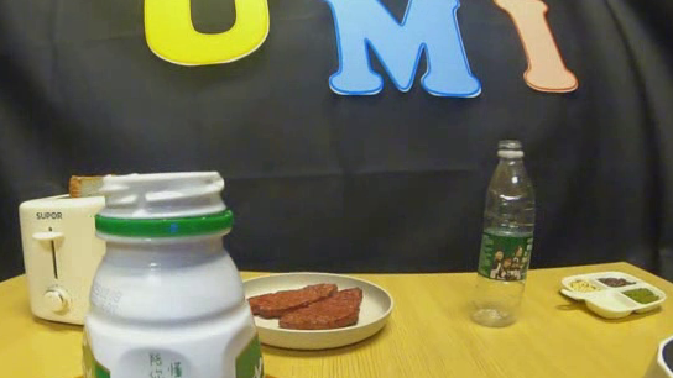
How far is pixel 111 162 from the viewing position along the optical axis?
0.679 m

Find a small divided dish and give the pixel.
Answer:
[612, 293]

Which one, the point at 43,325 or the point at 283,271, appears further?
the point at 283,271

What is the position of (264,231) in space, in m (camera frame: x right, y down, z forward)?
(-0.131, 0.089, 0.730)

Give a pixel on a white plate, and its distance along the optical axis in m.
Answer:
[366, 326], 0.336 m

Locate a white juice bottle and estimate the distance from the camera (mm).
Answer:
[171, 368], 83 mm

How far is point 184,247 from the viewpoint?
9.2 centimetres

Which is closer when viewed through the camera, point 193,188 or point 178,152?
point 193,188

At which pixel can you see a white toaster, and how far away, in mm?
(57, 257), 312 mm

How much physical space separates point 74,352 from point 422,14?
90.1cm

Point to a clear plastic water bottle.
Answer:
[505, 239]

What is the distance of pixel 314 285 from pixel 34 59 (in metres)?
0.766

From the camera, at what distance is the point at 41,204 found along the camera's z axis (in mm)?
312

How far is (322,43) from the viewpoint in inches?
29.86

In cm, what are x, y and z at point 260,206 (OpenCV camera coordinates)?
(-13.8, 3.7, 72.9)

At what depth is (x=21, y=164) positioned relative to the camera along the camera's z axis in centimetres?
64.2

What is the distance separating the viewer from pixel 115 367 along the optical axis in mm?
80

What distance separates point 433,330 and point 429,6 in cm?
73.9

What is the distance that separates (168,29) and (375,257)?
2.139ft

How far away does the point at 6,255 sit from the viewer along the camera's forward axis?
24.81 inches

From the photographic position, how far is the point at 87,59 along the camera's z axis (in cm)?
67.7
